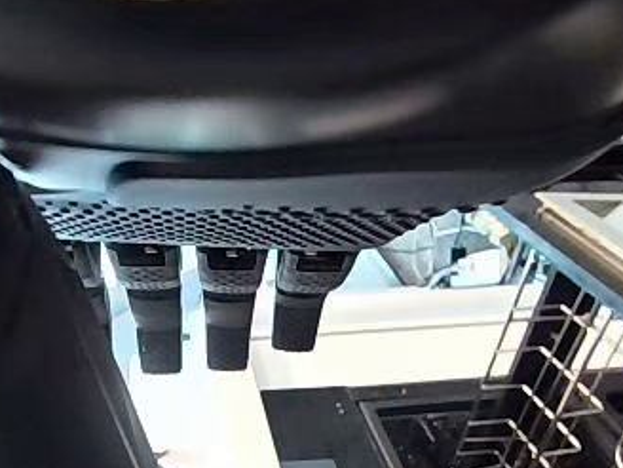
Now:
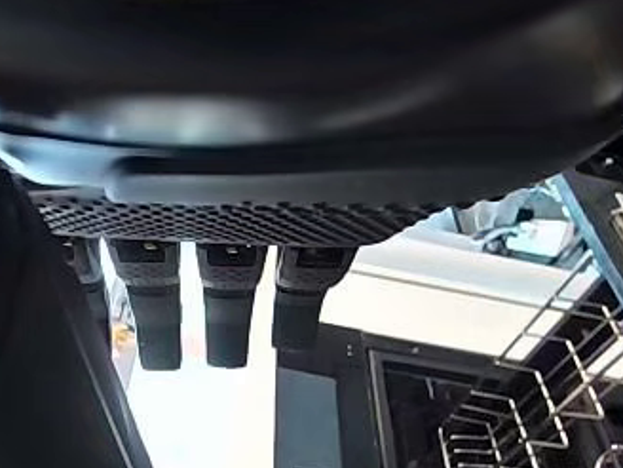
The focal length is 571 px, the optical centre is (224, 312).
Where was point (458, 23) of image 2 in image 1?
on the gripper
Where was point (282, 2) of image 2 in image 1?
on the gripper
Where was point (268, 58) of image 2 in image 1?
on the gripper
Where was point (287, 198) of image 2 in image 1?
on the gripper
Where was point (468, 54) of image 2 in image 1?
on the gripper
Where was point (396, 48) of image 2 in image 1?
on the gripper
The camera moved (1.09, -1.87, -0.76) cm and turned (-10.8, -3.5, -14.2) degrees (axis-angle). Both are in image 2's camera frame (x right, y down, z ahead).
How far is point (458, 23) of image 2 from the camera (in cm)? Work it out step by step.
In image 1: it moves with the camera, so can't triangulate
Depth ≈ 4.7 cm
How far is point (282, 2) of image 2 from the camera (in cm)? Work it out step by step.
In image 1: it moves with the camera, so can't triangulate
Depth ≈ 4.5 cm
